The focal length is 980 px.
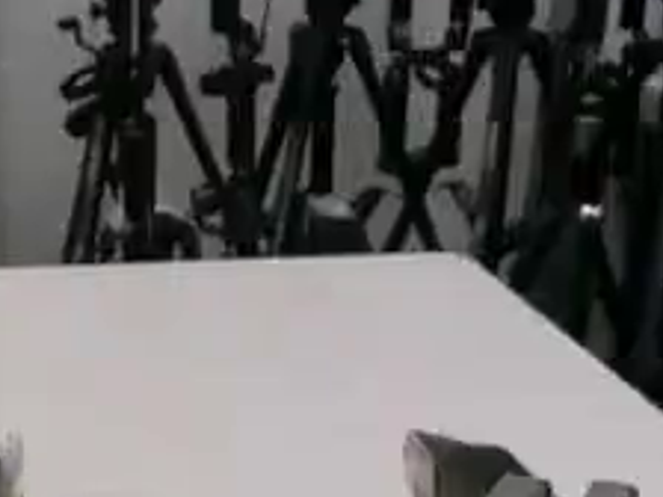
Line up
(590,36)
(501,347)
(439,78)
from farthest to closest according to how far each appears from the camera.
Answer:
(439,78) > (590,36) > (501,347)

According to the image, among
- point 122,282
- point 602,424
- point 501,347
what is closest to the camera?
point 602,424

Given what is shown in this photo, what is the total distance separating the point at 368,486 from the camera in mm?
440

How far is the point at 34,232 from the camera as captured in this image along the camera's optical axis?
1696 mm

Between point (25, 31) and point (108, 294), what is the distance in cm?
110.0

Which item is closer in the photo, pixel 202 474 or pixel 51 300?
pixel 202 474

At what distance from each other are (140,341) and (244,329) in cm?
6.7

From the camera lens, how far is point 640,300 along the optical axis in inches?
55.84

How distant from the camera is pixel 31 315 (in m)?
0.606

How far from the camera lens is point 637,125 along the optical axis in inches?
57.25

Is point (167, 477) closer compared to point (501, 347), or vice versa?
point (167, 477)

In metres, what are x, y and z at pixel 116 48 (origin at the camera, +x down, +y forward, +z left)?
(-0.251, 1.215, 0.272)

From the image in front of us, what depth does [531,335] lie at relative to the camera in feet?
2.038

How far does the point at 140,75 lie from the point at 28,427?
73.0 cm

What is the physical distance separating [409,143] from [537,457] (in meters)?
1.115

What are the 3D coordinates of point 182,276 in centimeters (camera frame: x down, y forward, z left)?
(2.0, 68.9, 10.8)

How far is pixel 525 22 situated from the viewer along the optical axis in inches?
54.37

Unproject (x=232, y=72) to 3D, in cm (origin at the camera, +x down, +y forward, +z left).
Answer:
(-22.2, 123.9, 12.9)

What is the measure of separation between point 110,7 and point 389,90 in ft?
1.371

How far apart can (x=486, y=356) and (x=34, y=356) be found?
26.3cm

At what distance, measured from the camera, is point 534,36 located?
139.0 centimetres

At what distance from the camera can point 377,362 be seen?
569mm
